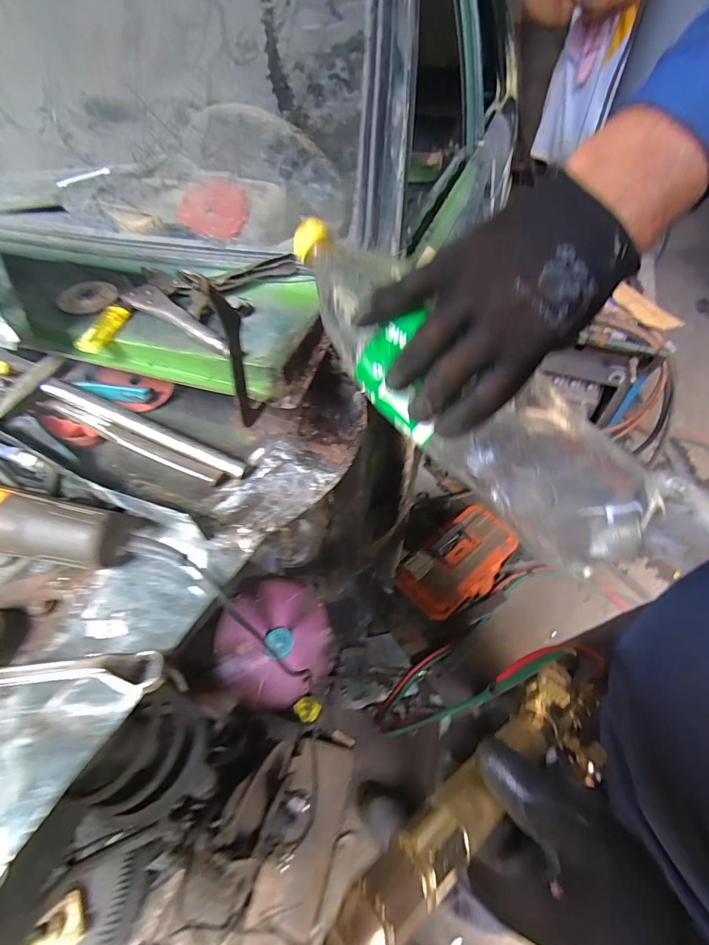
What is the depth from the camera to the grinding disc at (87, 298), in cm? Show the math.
Opposite edges: (56, 304), (118, 292)
True span parallel to the image plane ≈ 7.7 cm
Apparent span = sqrt((118 - 56)^2 + (304 - 292)^2) = 63 px
Focal length ≈ 410 px
Distance = focal length * true span / apparent span = 410 * 7.7 / 63 = 50.1 cm
